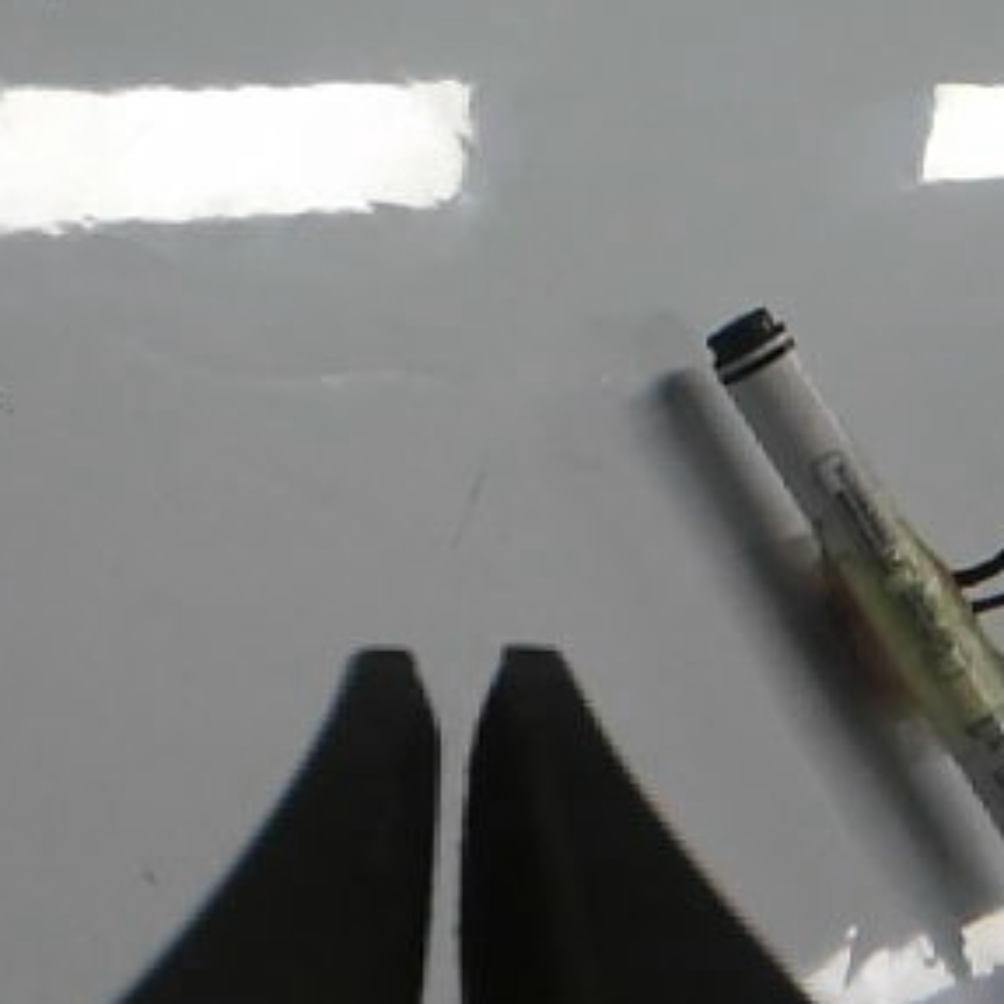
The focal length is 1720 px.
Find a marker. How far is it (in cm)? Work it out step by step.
Pixel: (907, 599)
Edge pixels: (899, 678), (976, 630)
Span in pixels = √((976 − 899)² + (678 − 630)²) = 91 px
Physical span ≈ 1.6 cm
Depth = focal length × physical span / span in pixels = 1720 × 1.6 / 91 = 30.2 cm
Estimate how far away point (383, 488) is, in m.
0.282
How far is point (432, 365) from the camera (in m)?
0.294
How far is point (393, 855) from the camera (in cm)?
8.5
